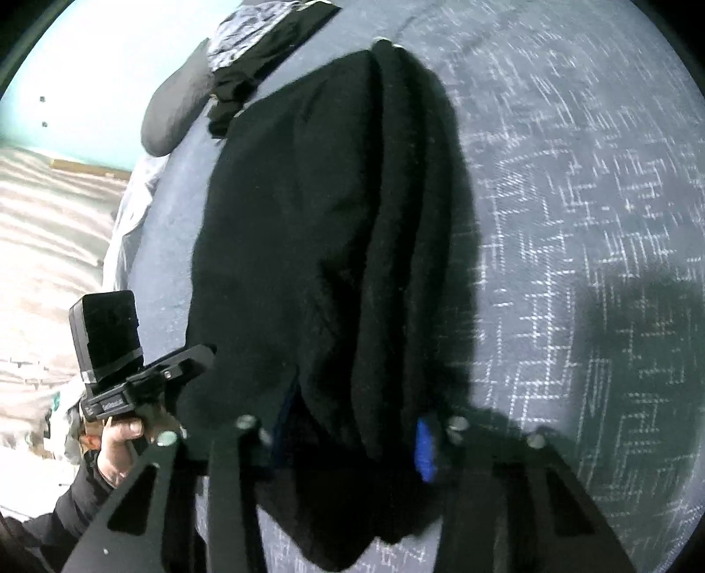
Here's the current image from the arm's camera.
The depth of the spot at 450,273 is 10.5 centimeters.
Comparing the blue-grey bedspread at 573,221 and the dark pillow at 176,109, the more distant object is the dark pillow.
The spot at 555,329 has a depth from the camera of 7.6 centimeters.
